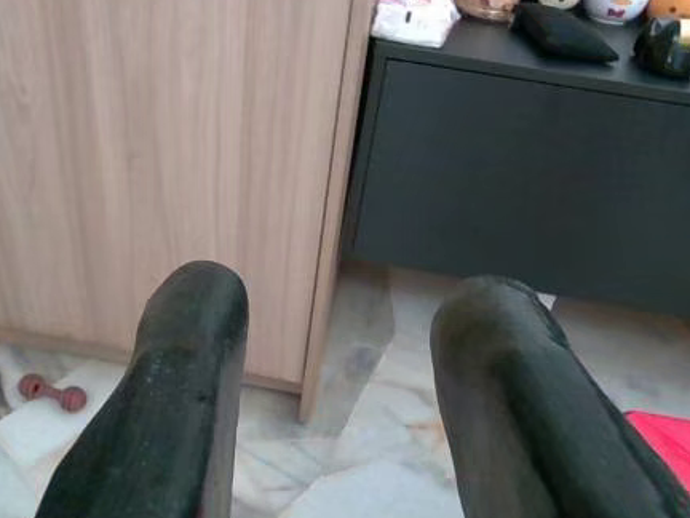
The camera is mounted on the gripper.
Depth-wise, which is further back, the spot at pixel (580, 67) or the spot at pixel (347, 334)? Answer in JSON.
Answer: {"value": "spot at pixel (347, 334)"}
How far apart are the spot at pixel (347, 334) and the spot at pixel (336, 515) in real space, point to point? (in inches) Answer in JSON.
Answer: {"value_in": 14.8}
quick q: the spot at pixel (144, 27) farther from cam than the spot at pixel (598, 426)? Answer in JSON.
Answer: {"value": true}
Checking: how far is the spot at pixel (336, 515) from my camera right now? (in inches) Answer in JSON.
Answer: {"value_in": 35.0}
How far does the spot at pixel (500, 79) lie from the point of view of this shot? (in inches) Answer in JSON.
Answer: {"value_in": 33.3}
Can you tell how far the spot at pixel (436, 79) is from the camera? (in inches) Answer in JSON.
Answer: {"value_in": 33.5}
